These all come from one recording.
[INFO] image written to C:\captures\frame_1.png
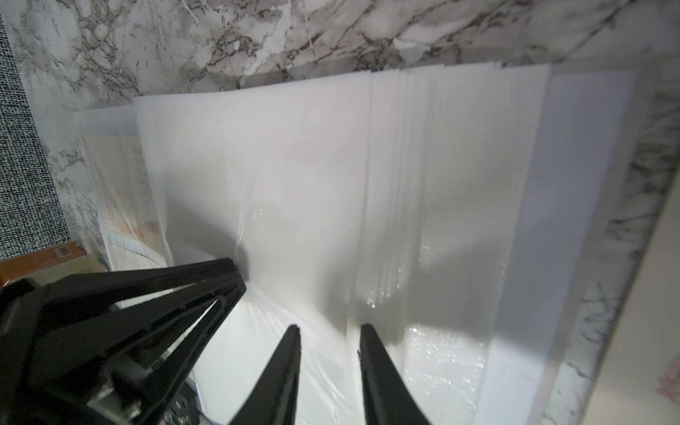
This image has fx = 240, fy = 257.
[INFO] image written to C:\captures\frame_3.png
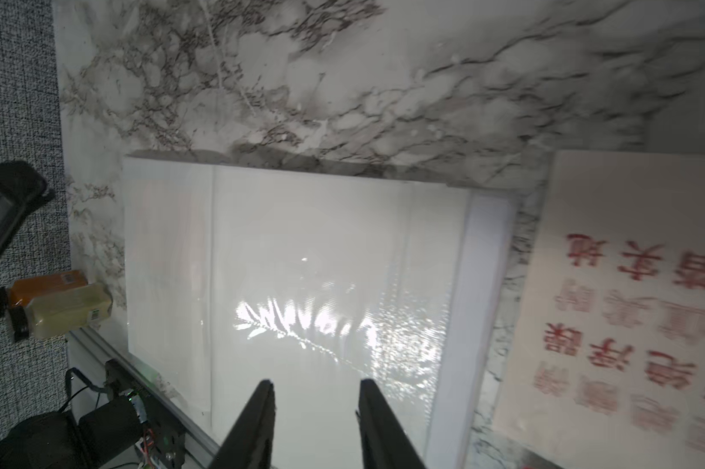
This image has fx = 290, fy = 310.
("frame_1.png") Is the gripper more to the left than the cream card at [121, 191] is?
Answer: No.
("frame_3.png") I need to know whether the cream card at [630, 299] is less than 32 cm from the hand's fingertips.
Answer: Yes.
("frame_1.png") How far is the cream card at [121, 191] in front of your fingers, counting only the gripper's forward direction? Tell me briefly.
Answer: Roughly 15.4 cm ahead of the tips.
